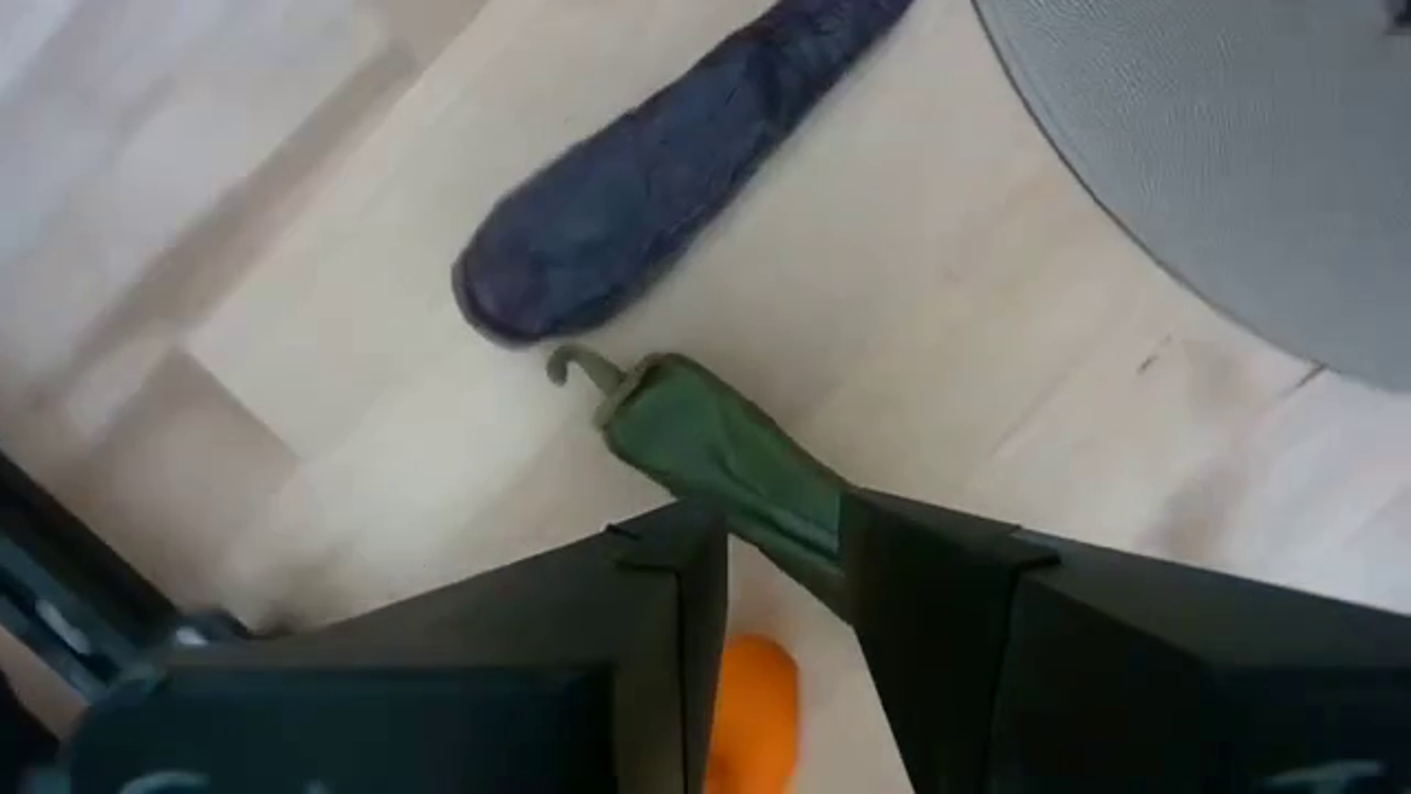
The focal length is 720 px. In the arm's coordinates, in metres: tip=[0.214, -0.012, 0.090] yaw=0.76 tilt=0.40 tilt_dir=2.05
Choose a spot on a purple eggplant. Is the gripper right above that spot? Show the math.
Purple eggplant: at (662, 166)
Spot straight below the gripper: (712, 484)
Gap right in the picture ≈ -0.014 m
Gap up in the picture ≈ 0.088 m
Picture right, in the arm's axes = (cos(yaw), sin(yaw)) = (cos(0.76), sin(0.76)) = (0.725, 0.689)
Picture up, in the arm's axes = (-sin(yaw), cos(yaw)) = (-0.689, 0.725)
Move = gap right * picture right + gap up * picture up = -0.014 * (0.725, 0.689) + 0.088 * (-0.689, 0.725) = (-0.071, 0.054) m
Target = tip + move = (0.214, -0.012) + (-0.071, 0.054) = (0.143, 0.042) m
Distance to move = sqrt((-0.071)^2 + 0.054^2) = 0.089 m
Lined up (within 0.02 m)? 0.089 >= 0.02, so no
